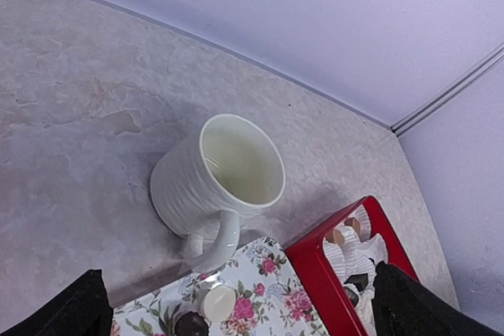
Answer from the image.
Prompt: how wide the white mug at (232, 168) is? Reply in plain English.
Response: It measures about 0.081m.

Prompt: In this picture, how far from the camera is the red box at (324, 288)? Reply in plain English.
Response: Close to 0.291m.

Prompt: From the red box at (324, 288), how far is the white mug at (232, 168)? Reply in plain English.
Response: Looks like 0.158m.

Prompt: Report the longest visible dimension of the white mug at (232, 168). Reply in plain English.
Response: It measures roughly 0.122m.

